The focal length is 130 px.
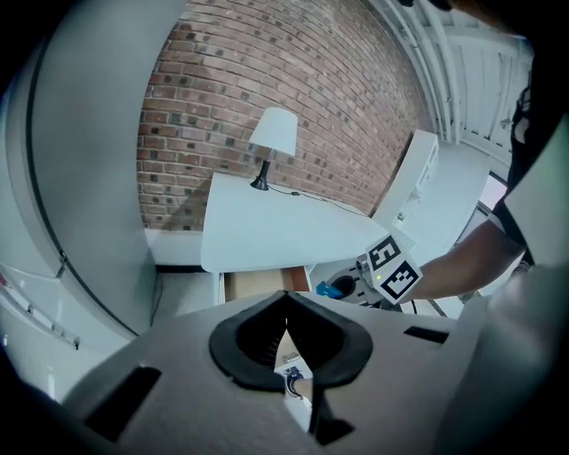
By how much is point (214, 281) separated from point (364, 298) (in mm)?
342

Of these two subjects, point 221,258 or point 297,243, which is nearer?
point 221,258

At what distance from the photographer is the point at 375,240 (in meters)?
0.657

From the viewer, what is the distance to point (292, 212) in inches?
21.20

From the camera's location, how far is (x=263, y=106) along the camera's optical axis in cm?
54.5

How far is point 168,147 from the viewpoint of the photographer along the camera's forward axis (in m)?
0.470

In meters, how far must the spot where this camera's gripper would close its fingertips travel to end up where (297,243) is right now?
0.260

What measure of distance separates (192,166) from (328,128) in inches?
33.28

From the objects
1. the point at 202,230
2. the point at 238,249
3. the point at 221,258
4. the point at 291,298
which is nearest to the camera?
the point at 291,298

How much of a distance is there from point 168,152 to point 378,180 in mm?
1820

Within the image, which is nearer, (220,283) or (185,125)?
(220,283)

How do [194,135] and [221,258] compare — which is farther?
[194,135]

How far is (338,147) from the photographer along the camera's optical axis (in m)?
0.864

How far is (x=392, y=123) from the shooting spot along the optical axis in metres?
0.909

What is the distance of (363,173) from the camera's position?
3.711 ft

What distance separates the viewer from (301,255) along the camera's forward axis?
326mm

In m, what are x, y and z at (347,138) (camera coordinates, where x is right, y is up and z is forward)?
(0.462, 0.643, 0.844)

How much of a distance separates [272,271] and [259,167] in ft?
1.868

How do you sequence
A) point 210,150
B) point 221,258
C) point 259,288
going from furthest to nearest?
point 210,150 → point 259,288 → point 221,258

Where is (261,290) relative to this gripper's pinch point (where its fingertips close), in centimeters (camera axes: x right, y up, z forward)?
(-9.3, -18.9, 35.3)

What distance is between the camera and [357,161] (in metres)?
1.015

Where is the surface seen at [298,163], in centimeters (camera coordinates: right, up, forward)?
(8.6, 39.2, 82.1)

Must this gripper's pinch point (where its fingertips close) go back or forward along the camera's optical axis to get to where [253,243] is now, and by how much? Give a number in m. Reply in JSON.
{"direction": "forward", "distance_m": 0.191}

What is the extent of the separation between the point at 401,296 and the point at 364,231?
63.6 centimetres

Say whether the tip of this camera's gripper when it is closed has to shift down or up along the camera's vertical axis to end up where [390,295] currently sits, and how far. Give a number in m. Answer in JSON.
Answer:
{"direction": "down", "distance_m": 0.053}

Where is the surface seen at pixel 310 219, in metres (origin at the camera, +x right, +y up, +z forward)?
(0.107, 0.020, 0.550)

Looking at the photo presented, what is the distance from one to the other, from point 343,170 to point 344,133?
0.951 ft
